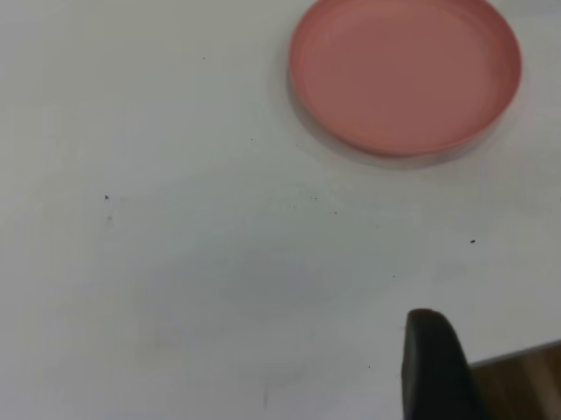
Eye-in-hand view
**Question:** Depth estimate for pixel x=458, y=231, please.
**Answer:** That's 457 millimeters.

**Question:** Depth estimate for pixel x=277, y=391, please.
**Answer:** That's 409 millimeters.

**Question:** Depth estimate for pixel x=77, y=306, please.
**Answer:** That's 448 millimeters.

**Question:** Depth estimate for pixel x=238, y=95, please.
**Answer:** That's 532 millimeters.

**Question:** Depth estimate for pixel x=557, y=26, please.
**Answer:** That's 546 millimeters.

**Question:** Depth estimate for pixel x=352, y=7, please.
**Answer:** That's 566 millimeters.

